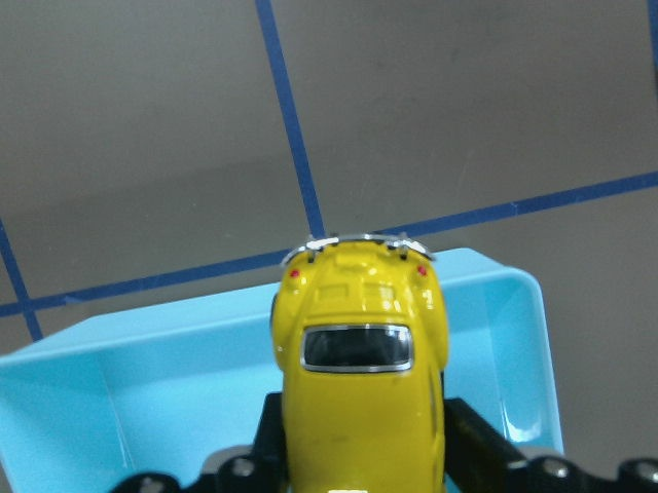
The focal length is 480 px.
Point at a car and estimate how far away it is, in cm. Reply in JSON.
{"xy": [360, 320], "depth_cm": 11.2}
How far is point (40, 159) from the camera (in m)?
0.349
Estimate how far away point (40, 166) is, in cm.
35.0
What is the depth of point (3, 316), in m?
0.379
